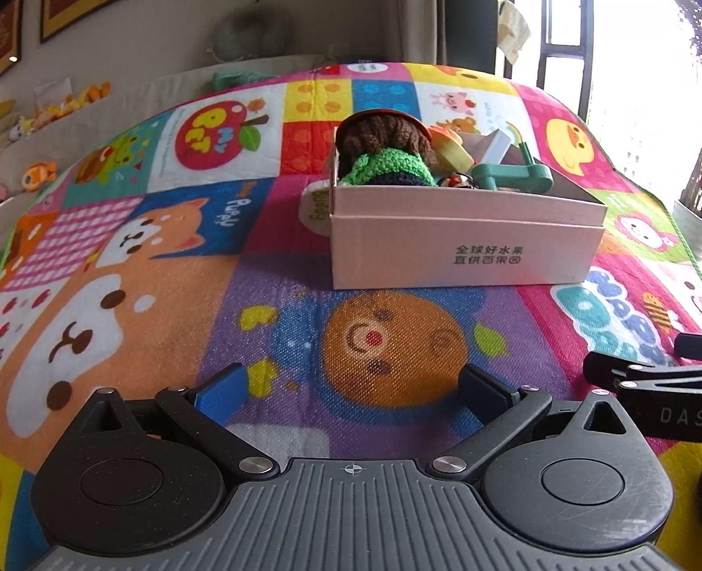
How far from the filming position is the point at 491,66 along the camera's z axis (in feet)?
2.804

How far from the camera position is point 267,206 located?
0.312 m

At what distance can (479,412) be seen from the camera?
0.114 metres

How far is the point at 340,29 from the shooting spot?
38.37 inches

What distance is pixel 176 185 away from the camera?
1.270 ft

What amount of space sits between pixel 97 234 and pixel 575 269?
50.0 centimetres

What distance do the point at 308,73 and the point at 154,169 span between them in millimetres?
291

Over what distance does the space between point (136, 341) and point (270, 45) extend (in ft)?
3.941

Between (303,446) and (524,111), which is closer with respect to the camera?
(303,446)

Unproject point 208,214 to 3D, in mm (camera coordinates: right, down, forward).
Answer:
(-146, -77, 303)

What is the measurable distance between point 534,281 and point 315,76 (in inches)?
17.73

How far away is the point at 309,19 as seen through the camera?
3.084 feet

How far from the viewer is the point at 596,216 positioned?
7.03 inches

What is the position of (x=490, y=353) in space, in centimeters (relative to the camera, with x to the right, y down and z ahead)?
(7.5, 3.4, 16.5)

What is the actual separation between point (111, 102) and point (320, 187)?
47.97 inches

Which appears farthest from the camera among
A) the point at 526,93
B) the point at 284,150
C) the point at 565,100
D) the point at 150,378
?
the point at 565,100

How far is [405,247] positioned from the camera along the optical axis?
18.7 centimetres

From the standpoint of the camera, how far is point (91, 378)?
13.9cm

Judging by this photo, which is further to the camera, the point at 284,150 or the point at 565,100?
the point at 565,100

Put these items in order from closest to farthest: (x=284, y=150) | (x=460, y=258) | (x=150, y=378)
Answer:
(x=150, y=378) → (x=460, y=258) → (x=284, y=150)

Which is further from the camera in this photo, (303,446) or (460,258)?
(460,258)

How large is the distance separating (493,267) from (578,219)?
0.237ft

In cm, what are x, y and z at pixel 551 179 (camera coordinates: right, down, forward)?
(15.0, -8.4, 20.4)
